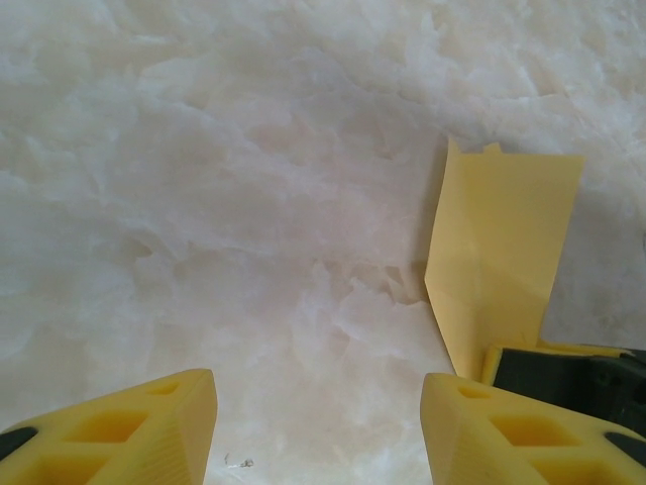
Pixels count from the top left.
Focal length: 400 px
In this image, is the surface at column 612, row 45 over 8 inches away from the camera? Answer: yes
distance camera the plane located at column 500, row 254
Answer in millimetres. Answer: 252 millimetres from the camera.
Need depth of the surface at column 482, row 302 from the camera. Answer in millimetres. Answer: The camera is 243 millimetres from the surface at column 482, row 302.
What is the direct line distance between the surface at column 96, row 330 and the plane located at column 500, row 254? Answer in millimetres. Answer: Around 229 millimetres, point to point.
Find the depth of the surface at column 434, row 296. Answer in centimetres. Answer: Depth: 23.0 centimetres.
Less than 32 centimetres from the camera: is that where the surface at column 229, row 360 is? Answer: yes
